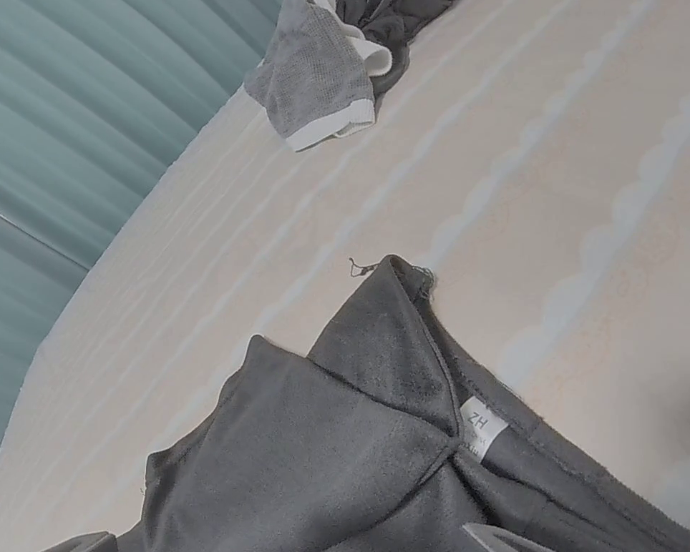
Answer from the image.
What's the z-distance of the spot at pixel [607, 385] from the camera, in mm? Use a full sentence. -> Looking through the camera, the spot at pixel [607, 385] is about 116 millimetres away.
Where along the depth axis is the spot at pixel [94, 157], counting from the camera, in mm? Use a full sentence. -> In camera coordinates, the spot at pixel [94, 157] has a depth of 1313 millimetres.
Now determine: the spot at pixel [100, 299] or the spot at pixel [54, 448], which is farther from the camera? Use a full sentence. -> In this photo, of the spot at pixel [100, 299] and the spot at pixel [54, 448], the more distant one is the spot at pixel [100, 299].
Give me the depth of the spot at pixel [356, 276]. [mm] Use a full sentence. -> Along the camera's viewing axis, the spot at pixel [356, 276] is 232 millimetres out.
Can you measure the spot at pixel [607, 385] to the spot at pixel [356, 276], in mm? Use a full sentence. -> From the spot at pixel [607, 385] to the spot at pixel [356, 276] it is 148 millimetres.
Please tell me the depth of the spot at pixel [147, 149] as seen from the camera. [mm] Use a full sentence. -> In this image, the depth of the spot at pixel [147, 149] is roughly 1397 millimetres.
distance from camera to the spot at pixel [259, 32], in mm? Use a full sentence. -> The z-distance from the camera to the spot at pixel [259, 32] is 1422 millimetres.
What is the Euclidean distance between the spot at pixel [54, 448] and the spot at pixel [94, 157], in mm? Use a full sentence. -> Going straight from the spot at pixel [54, 448] to the spot at pixel [94, 157] covers 1322 millimetres.
